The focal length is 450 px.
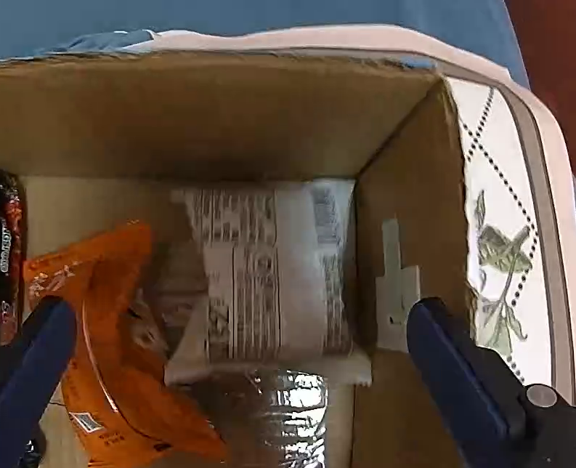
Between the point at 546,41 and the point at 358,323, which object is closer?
the point at 358,323

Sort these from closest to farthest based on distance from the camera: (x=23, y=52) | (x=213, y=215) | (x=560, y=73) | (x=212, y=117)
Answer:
(x=212, y=117), (x=213, y=215), (x=23, y=52), (x=560, y=73)

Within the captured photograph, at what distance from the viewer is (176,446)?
172mm

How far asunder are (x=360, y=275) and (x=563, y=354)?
0.13m

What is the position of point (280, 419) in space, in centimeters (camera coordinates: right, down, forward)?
(-0.2, 8.9, 20.2)

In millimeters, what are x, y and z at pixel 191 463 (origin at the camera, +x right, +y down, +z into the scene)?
(-44, 113, 195)

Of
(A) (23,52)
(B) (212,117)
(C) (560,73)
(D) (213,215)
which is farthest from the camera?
(C) (560,73)

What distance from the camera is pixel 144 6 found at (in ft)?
1.96

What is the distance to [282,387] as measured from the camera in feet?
0.66

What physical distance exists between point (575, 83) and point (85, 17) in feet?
4.18

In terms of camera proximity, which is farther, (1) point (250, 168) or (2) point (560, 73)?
(2) point (560, 73)

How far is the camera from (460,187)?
11.4 centimetres

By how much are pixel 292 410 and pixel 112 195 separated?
0.13 metres

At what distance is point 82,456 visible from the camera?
19.1 centimetres

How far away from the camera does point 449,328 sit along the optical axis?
0.10 meters

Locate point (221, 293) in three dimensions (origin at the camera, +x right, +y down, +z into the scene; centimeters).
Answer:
(-2.6, 2.4, 17.6)

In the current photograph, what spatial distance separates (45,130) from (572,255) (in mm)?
271

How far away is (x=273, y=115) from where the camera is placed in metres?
0.14

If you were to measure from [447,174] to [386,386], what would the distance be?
8.9 centimetres

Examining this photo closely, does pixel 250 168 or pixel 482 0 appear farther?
pixel 482 0

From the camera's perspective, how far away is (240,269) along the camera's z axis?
178 mm

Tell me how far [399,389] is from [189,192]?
0.378 feet

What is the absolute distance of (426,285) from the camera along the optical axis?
0.445 ft
